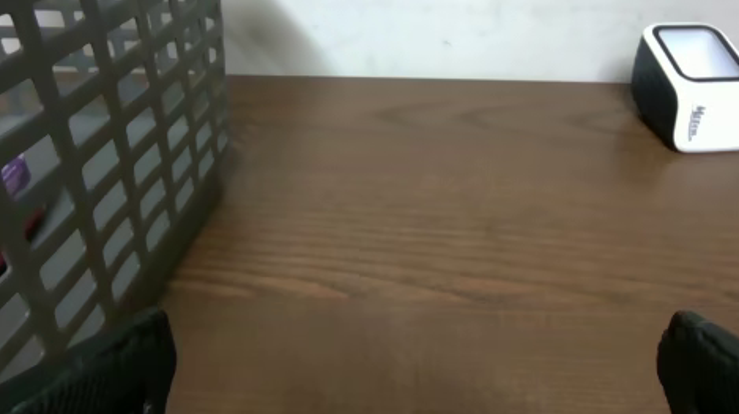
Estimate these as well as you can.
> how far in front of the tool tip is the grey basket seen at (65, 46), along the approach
Approx. 13.9 centimetres
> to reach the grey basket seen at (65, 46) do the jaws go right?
No
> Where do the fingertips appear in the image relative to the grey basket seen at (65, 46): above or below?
Below
